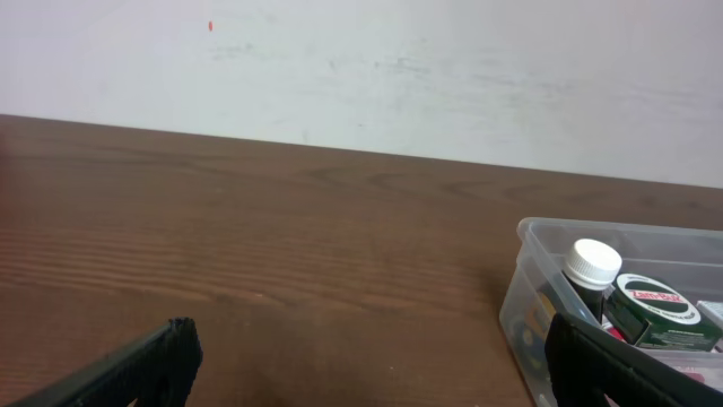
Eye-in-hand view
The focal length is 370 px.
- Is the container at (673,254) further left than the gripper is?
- Nope.
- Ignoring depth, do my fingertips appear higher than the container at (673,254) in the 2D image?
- Nope.
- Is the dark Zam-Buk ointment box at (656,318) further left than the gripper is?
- Nope.
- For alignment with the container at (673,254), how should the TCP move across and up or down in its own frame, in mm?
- 273 mm right, then 108 mm down.
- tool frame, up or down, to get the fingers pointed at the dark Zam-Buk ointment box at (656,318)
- Down.
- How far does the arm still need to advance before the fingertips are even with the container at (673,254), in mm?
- 197 mm.
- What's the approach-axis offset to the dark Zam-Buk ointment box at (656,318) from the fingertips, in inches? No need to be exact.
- 5 in.
